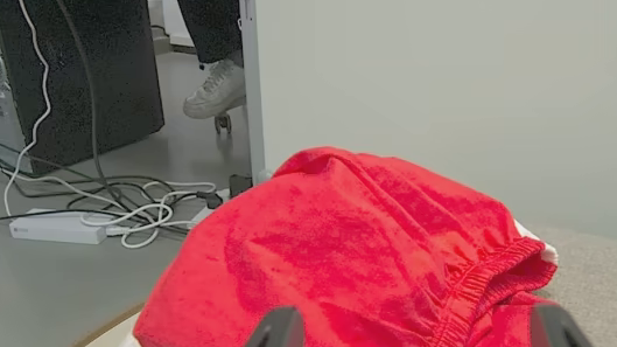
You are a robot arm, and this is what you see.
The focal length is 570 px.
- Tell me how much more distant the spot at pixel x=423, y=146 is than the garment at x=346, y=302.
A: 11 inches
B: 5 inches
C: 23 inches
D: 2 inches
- C
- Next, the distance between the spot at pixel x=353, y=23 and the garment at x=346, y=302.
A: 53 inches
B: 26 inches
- B
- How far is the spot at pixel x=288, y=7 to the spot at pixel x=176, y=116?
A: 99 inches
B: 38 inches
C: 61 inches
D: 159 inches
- C
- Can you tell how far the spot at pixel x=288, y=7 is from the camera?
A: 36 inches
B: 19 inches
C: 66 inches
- A
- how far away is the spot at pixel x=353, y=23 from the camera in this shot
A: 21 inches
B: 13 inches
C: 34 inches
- C
